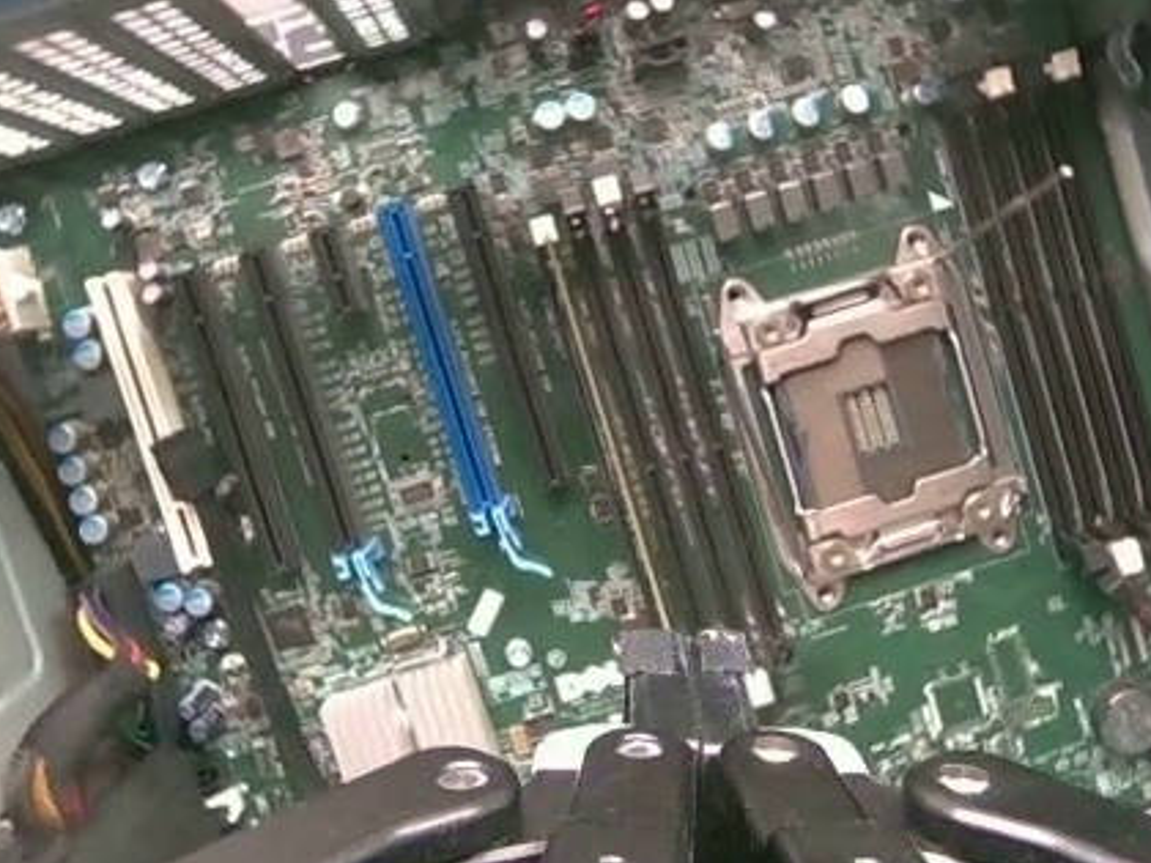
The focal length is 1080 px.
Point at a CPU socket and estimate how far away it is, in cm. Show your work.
Location: (872, 409)
Endpoints: (833, 285), (913, 555)
Apparent size = sqrt((913 - 833)^2 + (555 - 285)^2) = 282 px
Actual size: about 8.4 cm
Depth = focal length * actual size / apparent size = 1080 * 8.4 / 282 = 32.2 cm
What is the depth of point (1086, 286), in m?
0.33
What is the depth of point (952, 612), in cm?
32.9
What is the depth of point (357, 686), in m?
0.32
